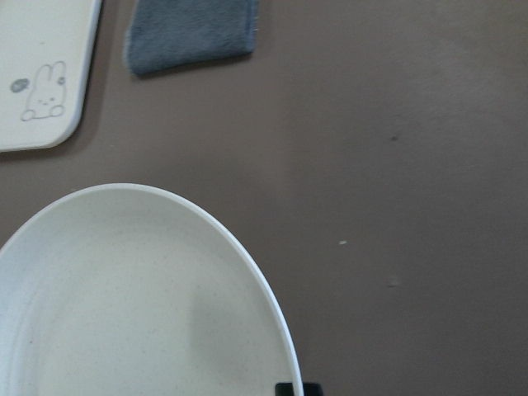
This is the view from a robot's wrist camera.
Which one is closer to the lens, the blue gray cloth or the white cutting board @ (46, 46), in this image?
The blue gray cloth.
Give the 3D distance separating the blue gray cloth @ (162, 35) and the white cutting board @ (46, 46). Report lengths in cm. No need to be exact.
16 centimetres.
